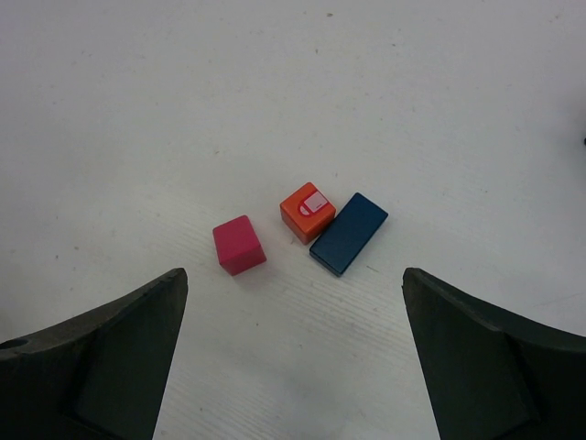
Rotate the picture so its left edge becomes the top. Is the blue block at pixel column 361, row 217 now below or above the red block at pixel column 239, row 247? below
Listing the red block at pixel column 239, row 247 and the blue block at pixel column 361, row 217 by position from left to right, someone accidentally reversed the order. Which ended up first, the blue block at pixel column 361, row 217 or the red block at pixel column 239, row 247? the blue block
